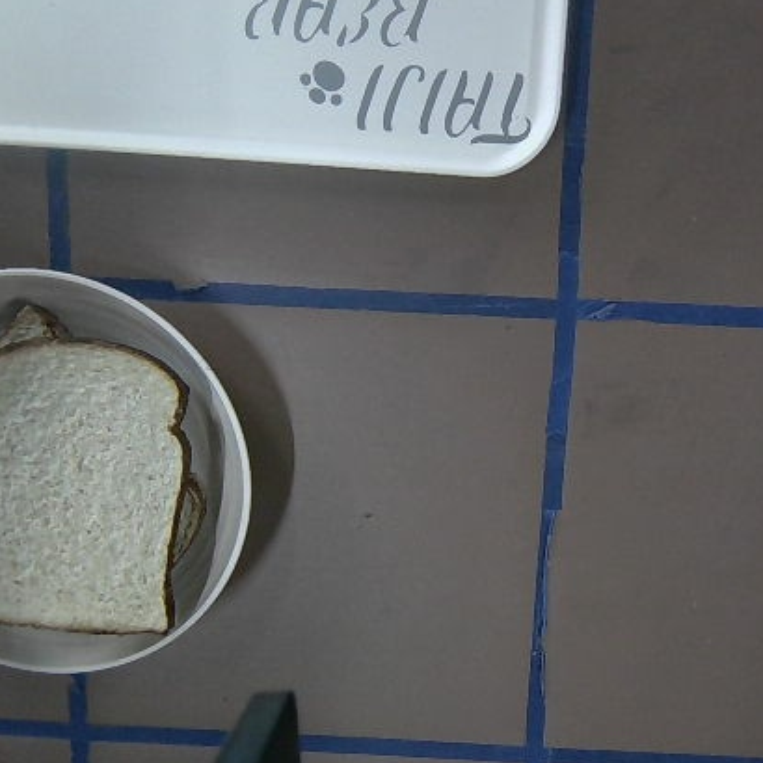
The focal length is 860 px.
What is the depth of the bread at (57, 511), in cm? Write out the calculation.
Actual span ≈ 13.2 cm
Endpoints: (44, 626), (78, 341)
Apparent span = √((78 − 44)² + (626 − 341)²) = 287 px
Depth = focal length × actual span ÷ apparent span = 860 × 13.2 ÷ 287 = 39.6 cm
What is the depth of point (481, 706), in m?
0.455
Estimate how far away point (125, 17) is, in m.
0.392
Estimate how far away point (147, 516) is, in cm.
40.0
